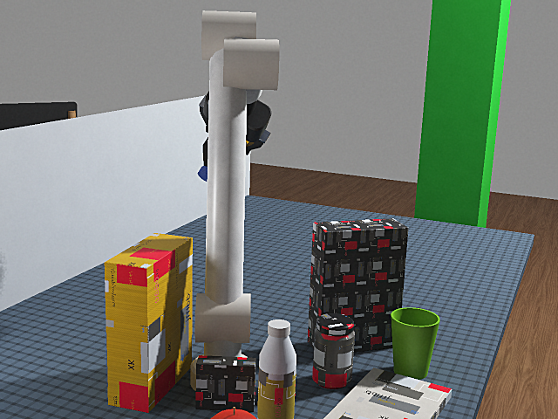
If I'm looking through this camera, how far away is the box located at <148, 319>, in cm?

approximately 100.9 cm

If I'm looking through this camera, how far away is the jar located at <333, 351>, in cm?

approximately 110.5 cm

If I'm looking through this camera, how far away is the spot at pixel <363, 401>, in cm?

approximately 106.9 cm

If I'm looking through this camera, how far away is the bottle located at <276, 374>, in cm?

approximately 97.5 cm

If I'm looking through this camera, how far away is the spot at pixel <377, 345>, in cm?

approximately 126.5 cm

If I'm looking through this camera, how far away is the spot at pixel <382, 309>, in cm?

approximately 125.0 cm

